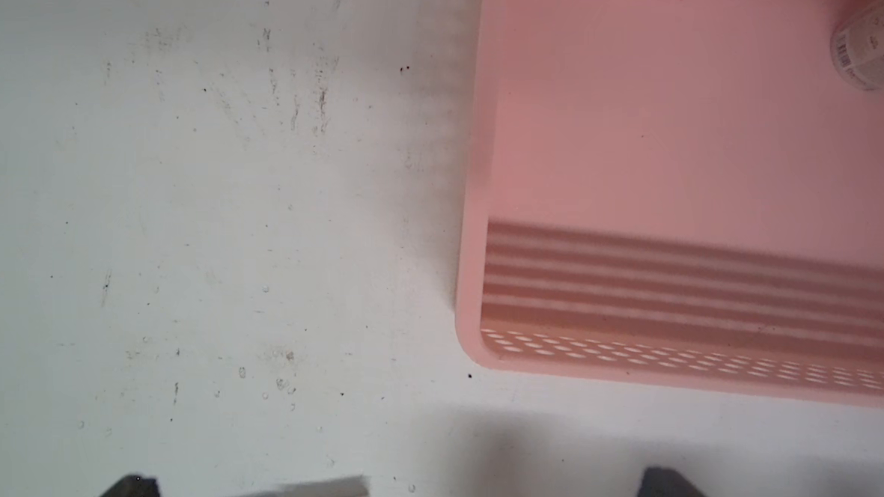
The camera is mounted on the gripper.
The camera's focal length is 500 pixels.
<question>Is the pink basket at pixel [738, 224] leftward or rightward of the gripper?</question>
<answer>Pretty sure it's right.</answer>
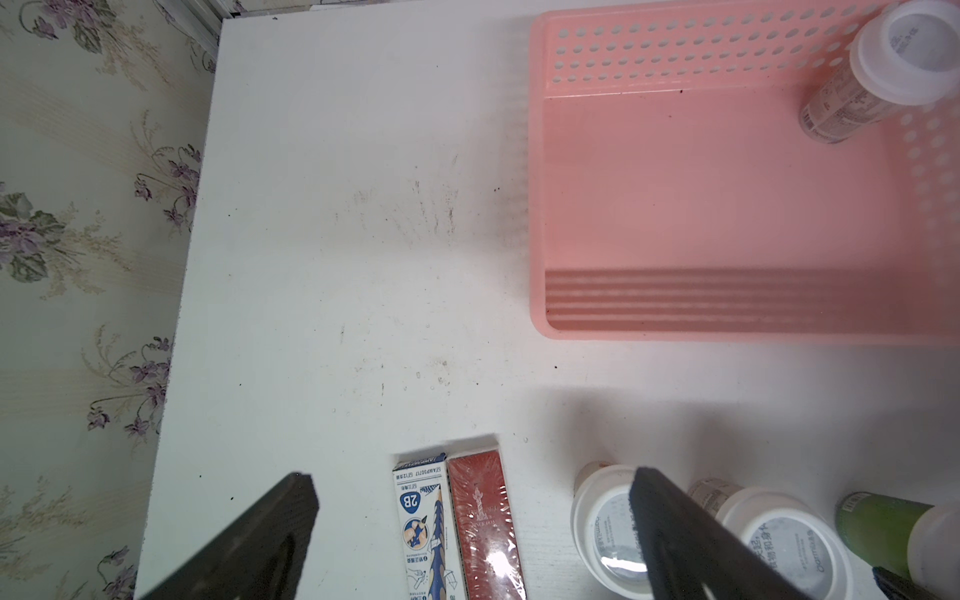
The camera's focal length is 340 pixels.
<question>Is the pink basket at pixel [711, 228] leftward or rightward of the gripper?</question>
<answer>Pretty sure it's right.</answer>
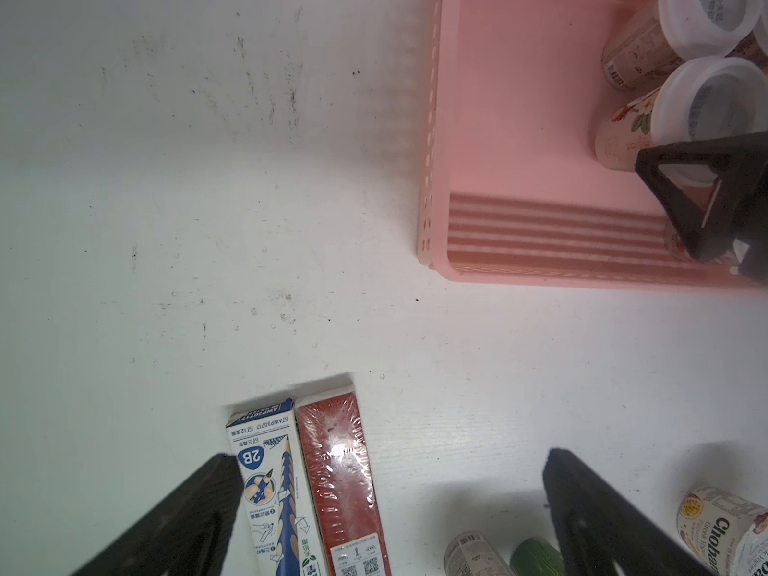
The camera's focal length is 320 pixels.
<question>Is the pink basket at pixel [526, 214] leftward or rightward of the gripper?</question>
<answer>Pretty sure it's right.</answer>
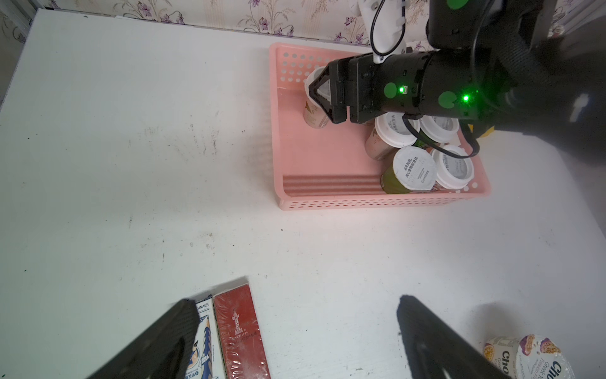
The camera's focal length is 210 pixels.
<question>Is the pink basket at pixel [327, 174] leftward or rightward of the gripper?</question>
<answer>Pretty sure it's right.</answer>
